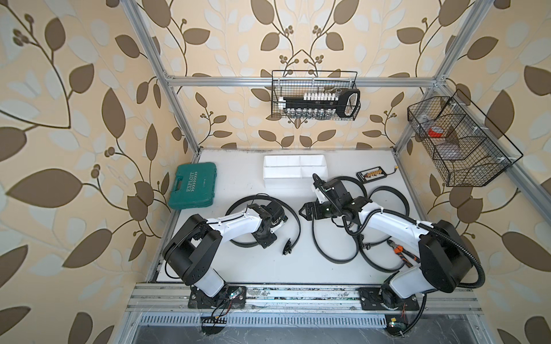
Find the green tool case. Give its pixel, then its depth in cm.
(195, 184), 100.9 cm
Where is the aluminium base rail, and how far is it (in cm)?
(169, 298), 76.8 cm
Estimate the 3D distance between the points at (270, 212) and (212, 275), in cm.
25.7
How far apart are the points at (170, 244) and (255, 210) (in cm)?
24.1
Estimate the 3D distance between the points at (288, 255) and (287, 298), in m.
0.152
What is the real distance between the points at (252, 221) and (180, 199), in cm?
54.7
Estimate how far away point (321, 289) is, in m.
0.786
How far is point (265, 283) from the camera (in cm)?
80.2
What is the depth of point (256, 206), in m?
0.690
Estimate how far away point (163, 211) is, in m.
0.954
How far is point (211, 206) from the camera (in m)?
1.004
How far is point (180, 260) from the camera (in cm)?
45.2
